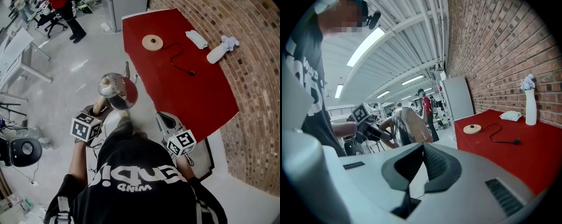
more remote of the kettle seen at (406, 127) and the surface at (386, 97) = surface at (386, 97)
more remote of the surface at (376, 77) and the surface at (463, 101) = surface at (376, 77)
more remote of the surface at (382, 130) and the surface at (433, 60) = surface at (433, 60)
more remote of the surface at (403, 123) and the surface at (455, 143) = surface at (455, 143)
